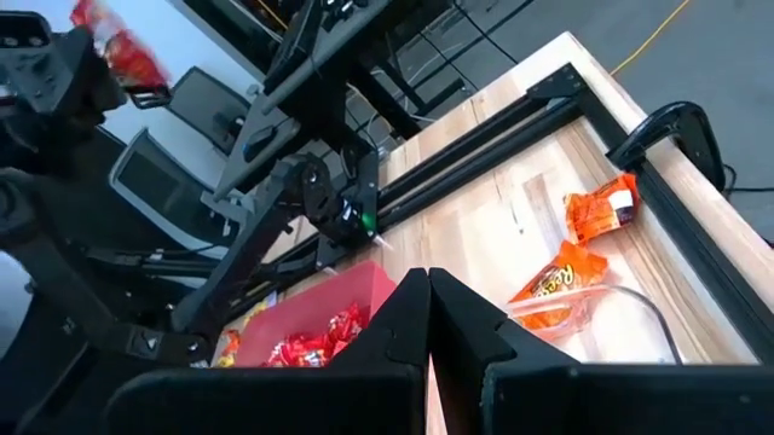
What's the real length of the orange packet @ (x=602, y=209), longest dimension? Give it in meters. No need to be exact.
Roughly 0.06 meters.
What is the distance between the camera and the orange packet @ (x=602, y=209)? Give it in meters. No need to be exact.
Looks like 0.34 meters.
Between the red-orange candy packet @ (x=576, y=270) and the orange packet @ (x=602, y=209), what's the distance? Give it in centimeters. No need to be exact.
Roughly 6 centimeters in a straight line.
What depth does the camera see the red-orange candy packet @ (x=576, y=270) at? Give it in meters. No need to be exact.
The red-orange candy packet @ (x=576, y=270) sits about 0.34 meters away.
